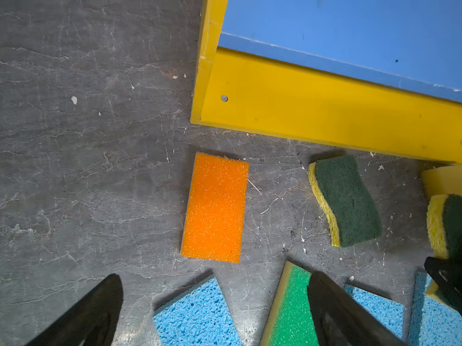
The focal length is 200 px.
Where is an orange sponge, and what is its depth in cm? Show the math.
Location: (214, 207)
Opposite edges: (188, 204), (244, 211)
Span in the image = √((244 − 188)² + (211 − 204)²) = 56 px
Actual span ≈ 6.9 cm
Depth = focal length × actual span / span in the image = 200 × 6.9 / 56 = 24.6 cm
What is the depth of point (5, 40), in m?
0.25
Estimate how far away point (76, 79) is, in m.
0.26
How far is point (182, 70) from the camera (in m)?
0.29
